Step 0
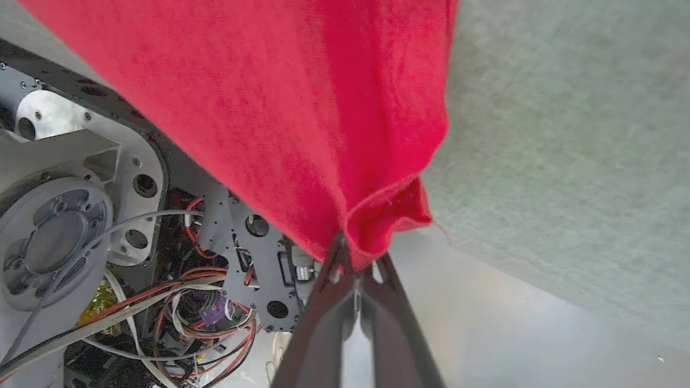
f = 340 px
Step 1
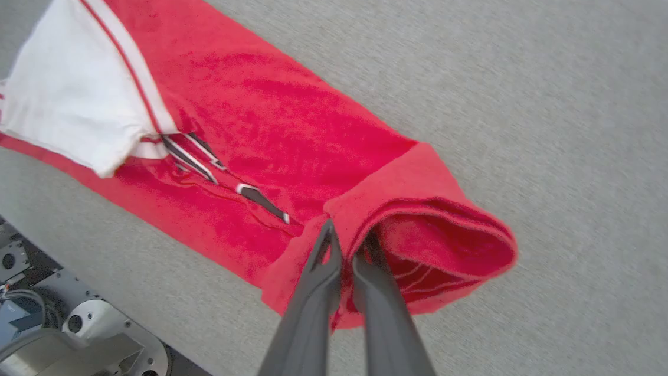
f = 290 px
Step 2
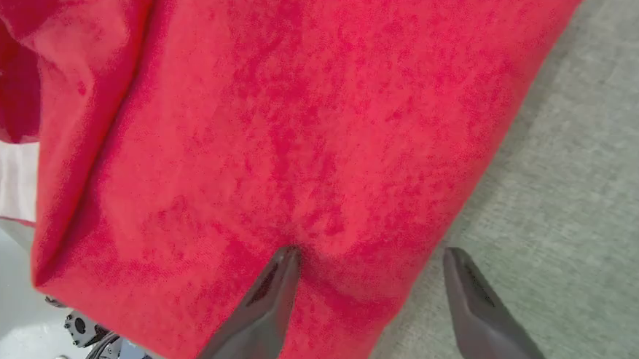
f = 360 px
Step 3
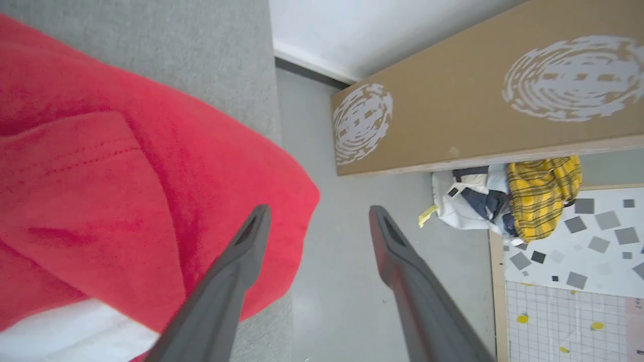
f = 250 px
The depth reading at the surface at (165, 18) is fifteen centimetres.
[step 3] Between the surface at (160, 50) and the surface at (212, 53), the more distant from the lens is the surface at (212, 53).
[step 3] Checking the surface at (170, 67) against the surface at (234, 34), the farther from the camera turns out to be the surface at (234, 34).
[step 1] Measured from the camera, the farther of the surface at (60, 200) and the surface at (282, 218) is the surface at (60, 200).
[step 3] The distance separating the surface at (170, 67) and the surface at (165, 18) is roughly three centimetres.
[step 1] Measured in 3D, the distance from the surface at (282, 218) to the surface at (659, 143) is thirty centimetres.
